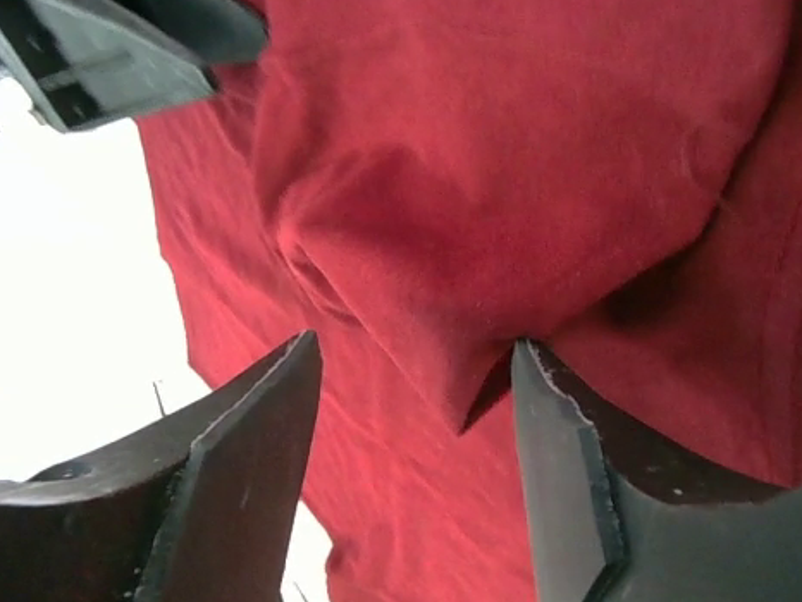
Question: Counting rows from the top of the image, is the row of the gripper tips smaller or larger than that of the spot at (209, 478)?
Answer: smaller

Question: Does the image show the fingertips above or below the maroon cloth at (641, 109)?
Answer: below

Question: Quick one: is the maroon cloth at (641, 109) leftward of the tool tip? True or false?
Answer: false

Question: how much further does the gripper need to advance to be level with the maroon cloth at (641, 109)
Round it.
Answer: approximately 3 cm

